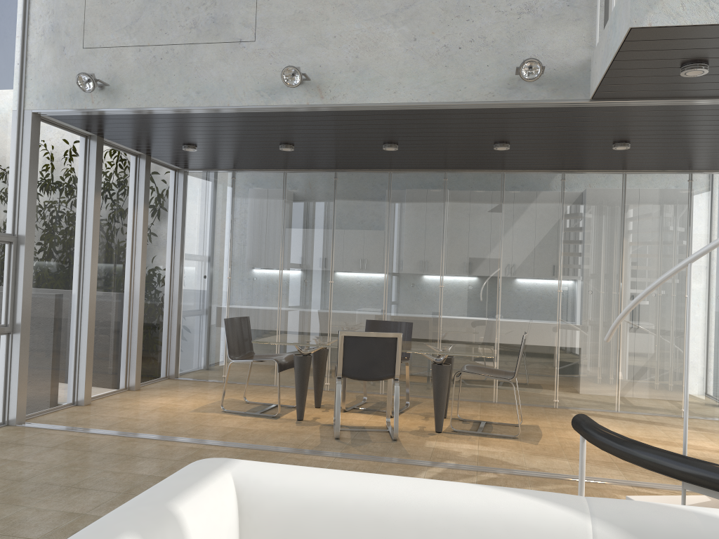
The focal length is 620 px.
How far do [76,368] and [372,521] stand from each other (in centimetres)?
520

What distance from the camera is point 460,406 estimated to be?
6.95m

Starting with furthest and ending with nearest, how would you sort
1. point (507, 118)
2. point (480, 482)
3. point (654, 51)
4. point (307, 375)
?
point (307, 375) > point (507, 118) > point (480, 482) > point (654, 51)

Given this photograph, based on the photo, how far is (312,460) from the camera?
15.2ft

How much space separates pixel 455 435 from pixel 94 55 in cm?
451

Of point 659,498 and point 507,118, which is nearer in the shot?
point 659,498

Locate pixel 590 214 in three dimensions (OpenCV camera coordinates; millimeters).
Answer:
(2602, -622, 7024)

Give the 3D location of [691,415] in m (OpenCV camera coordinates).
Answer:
(3.60, 1.58, 6.74)

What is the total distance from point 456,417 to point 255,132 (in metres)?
3.45

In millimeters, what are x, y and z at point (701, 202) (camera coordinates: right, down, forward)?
(3721, -730, 6782)

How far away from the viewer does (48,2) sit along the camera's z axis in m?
5.33

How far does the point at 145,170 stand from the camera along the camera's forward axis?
23.4 ft

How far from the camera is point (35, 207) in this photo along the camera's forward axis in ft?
17.8

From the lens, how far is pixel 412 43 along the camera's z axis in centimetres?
469

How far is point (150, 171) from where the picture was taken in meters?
7.45

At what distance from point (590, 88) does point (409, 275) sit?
3.45 metres

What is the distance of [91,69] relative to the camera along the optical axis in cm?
523

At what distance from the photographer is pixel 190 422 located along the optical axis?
5649 mm

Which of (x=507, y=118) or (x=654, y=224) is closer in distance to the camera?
(x=507, y=118)

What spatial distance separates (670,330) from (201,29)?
222 inches

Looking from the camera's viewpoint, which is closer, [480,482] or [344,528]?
[344,528]

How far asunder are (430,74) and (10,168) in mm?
3592

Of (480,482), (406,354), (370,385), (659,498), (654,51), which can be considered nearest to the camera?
(659,498)
